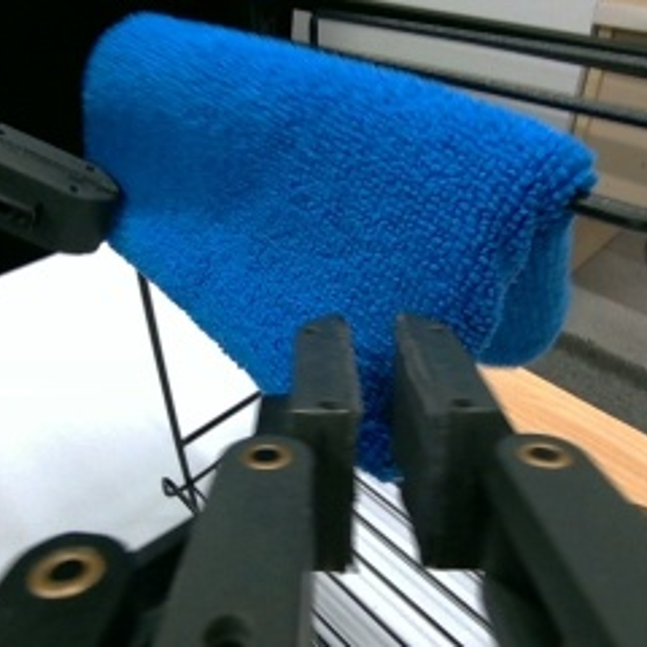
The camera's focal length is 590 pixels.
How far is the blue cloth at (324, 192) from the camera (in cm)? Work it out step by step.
Real size ≈ 8.3 cm
Opposite edges: (255, 378), (372, 65)
Apparent size = sqrt((372 - 255)^2 + (378 - 65)^2) = 334 px
Distance from the camera = focal length * real size / apparent size = 590 * 8.3 / 334 = 14.7 cm
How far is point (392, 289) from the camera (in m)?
0.119
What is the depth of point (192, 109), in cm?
16.1
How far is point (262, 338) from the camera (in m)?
0.152
